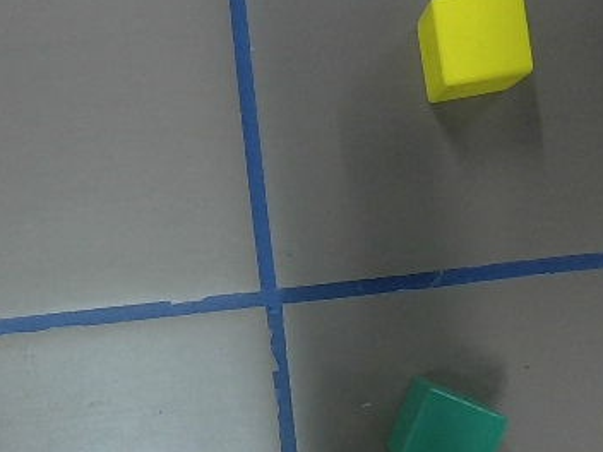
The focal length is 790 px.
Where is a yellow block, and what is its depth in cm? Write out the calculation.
Pixel: (475, 38)
Endpoints: (421, 51), (527, 33)
Span in pixels = sqrt((527 - 421)^2 + (51 - 33)^2) = 108 px
Real span: about 6.0 cm
Depth = focal length * real span / span in pixels = 790 * 6.0 / 108 = 43.9 cm
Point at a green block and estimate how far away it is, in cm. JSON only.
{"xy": [444, 440], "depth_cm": 45.7}
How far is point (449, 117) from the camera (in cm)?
49.3
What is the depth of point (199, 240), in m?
0.50
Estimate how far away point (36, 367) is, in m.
0.51
